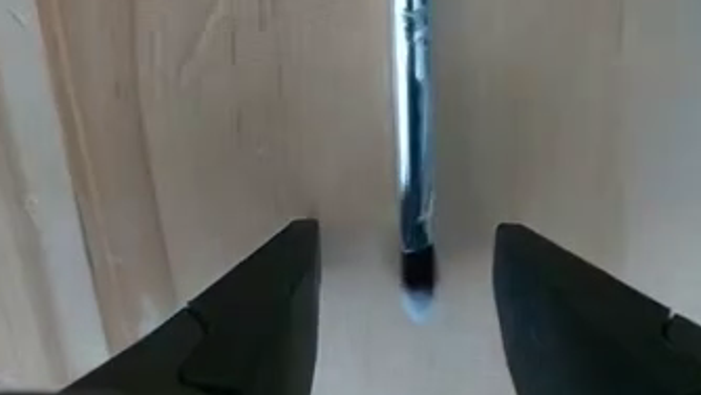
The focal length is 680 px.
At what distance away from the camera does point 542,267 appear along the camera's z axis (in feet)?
0.286

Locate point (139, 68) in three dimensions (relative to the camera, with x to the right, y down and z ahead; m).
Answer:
(-0.031, -0.019, 0.097)

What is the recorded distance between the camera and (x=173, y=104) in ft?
0.327

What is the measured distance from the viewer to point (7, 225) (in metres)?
0.101

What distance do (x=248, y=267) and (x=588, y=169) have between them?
0.199 feet

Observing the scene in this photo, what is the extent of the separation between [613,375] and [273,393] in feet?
0.116

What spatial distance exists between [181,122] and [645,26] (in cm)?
7.5

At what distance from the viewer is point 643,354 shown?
0.216 ft

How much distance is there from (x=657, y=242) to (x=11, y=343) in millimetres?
109

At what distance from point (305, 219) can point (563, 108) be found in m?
0.046

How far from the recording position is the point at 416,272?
11.3 centimetres

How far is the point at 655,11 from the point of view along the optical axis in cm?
10.8

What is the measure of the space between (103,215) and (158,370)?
0.046 m

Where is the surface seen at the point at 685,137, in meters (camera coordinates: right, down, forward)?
(0.057, -0.010, 0.115)

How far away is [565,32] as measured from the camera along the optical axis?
0.349ft

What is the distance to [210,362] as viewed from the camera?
0.065 m

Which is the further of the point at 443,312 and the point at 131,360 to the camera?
the point at 443,312

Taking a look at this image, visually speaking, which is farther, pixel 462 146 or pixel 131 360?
pixel 462 146

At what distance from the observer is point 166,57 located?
0.320 feet

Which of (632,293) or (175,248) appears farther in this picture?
(175,248)

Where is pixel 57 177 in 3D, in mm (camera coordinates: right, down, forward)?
(-43, -3, 100)
